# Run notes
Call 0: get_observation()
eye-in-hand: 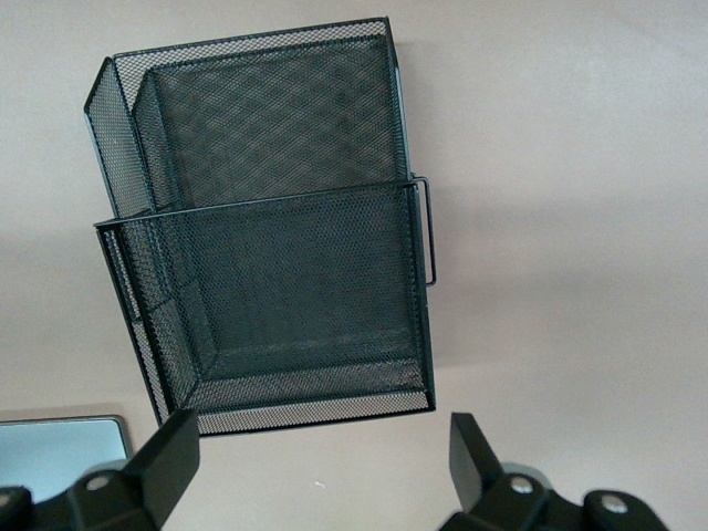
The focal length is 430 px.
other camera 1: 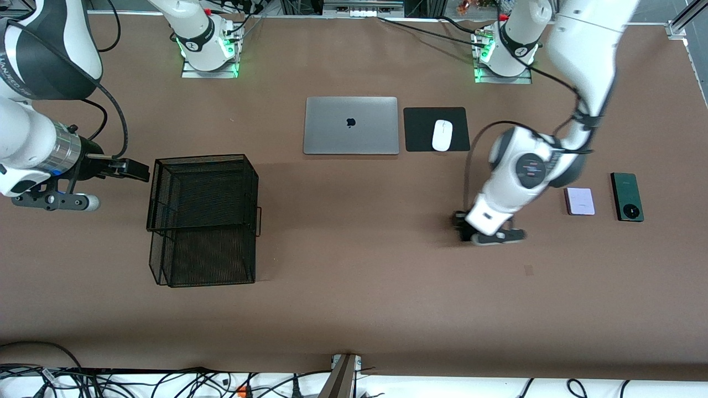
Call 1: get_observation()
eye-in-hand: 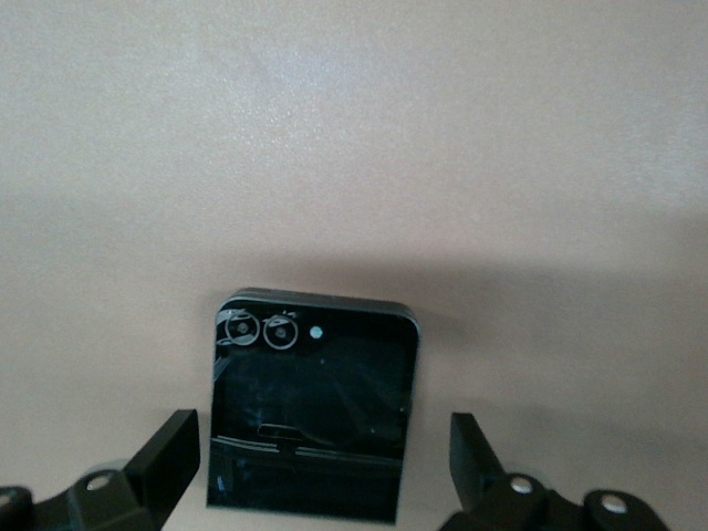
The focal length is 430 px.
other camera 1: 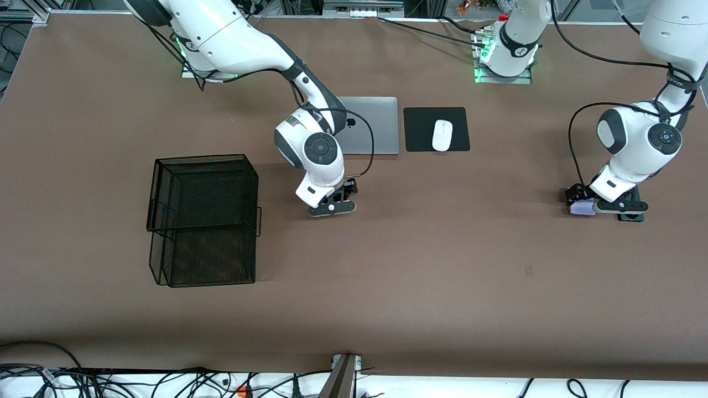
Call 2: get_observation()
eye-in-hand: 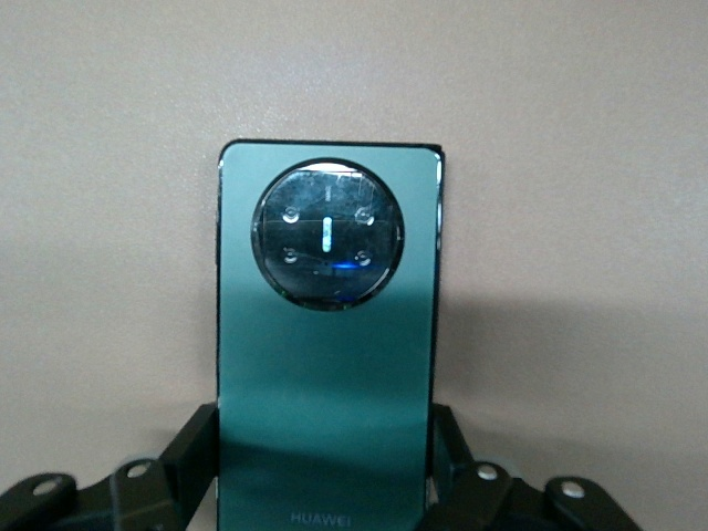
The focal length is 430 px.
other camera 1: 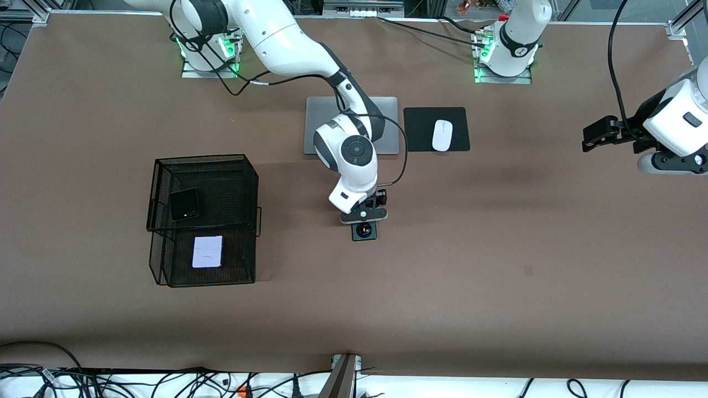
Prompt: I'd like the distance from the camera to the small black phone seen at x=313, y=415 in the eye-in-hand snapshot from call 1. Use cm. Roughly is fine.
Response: 15

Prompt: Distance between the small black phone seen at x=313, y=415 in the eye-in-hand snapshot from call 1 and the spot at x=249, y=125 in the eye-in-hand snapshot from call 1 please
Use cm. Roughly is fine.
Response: 10

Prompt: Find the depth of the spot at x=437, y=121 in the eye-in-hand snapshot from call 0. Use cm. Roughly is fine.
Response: 45

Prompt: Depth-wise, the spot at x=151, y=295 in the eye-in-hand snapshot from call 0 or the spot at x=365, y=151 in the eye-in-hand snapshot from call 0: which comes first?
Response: spot at x=151, y=295 in the eye-in-hand snapshot from call 0

